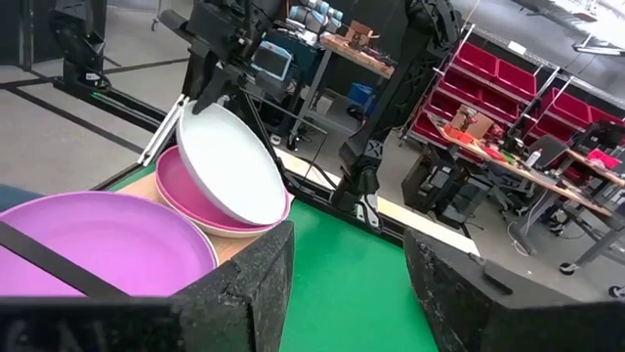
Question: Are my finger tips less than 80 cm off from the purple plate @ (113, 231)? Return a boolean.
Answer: true

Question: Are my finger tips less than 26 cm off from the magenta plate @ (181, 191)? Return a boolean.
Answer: false

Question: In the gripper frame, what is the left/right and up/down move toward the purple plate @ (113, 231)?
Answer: 22.5 cm to the left; 11.4 cm down

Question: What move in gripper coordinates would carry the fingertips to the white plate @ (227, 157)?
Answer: 14.7 cm to the left; 8.6 cm down; 37.1 cm forward

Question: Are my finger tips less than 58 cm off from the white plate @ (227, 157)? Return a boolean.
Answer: true

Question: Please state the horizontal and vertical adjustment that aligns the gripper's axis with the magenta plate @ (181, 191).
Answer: 19.4 cm to the left; 11.2 cm down

